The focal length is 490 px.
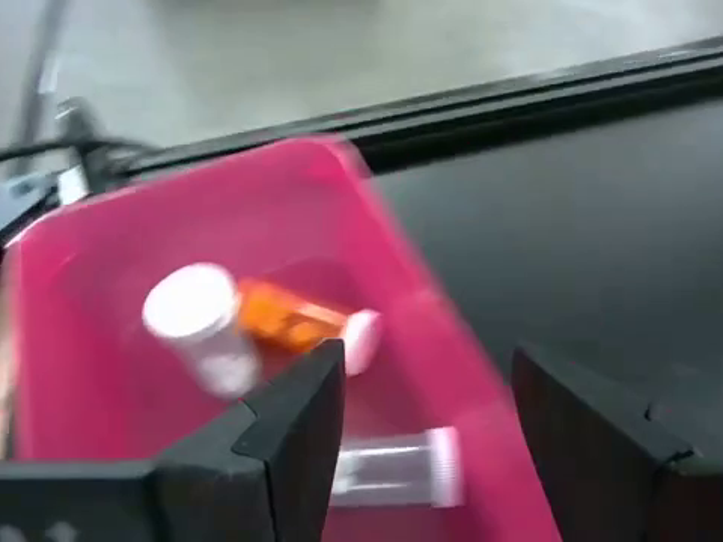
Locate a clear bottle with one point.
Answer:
(398,462)

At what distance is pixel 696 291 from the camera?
229mm

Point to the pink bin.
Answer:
(398,286)

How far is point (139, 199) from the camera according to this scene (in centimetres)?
19.2

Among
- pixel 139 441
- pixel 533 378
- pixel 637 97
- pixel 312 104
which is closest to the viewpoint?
pixel 533 378

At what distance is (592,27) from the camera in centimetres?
181.6

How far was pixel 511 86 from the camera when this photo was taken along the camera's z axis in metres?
0.302

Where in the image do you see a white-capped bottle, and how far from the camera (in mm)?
[202, 325], 161 mm

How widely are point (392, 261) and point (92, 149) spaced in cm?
18.6

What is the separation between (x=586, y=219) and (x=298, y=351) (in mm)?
168

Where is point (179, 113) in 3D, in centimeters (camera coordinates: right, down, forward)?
(-60.2, -52.4, 165.5)

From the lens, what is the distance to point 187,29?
196.3cm

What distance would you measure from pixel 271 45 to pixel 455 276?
1871mm

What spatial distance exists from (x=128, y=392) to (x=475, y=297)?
160mm

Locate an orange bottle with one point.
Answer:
[283,315]

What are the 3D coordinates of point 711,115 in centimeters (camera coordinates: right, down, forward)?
(22.8, -10.2, 30.4)

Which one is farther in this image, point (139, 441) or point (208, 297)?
point (139, 441)

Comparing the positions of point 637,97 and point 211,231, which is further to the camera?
point 637,97

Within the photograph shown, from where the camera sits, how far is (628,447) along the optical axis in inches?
2.44

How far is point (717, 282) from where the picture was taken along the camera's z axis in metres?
0.231

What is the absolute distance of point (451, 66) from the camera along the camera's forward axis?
171.9 centimetres
